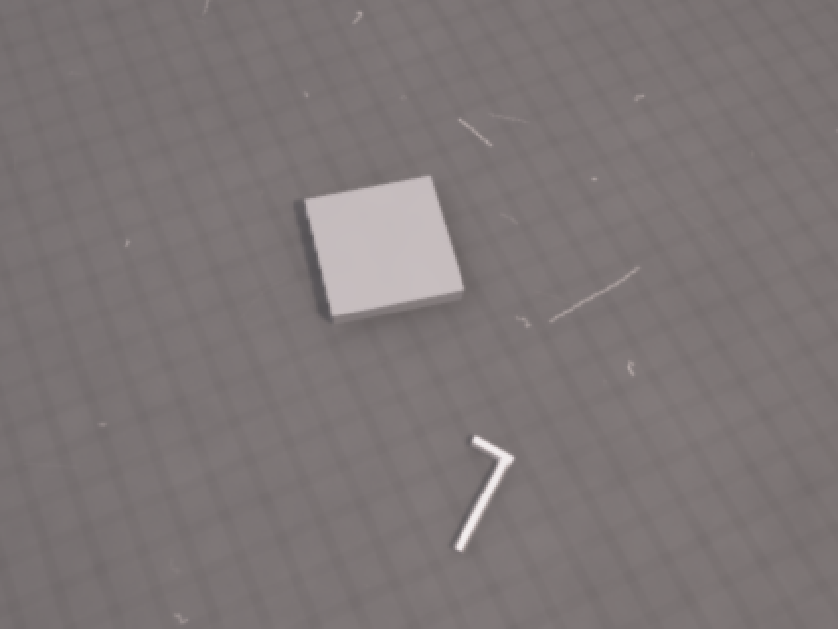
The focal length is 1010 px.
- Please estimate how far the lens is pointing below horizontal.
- 67 degrees
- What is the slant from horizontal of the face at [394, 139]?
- 0 degrees
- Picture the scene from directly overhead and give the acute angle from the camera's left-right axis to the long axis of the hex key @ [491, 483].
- 61 degrees
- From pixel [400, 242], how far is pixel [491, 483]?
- 9.8 cm
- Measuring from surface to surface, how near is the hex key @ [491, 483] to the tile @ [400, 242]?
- 5.4 cm
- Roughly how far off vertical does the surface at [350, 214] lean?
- 90 degrees
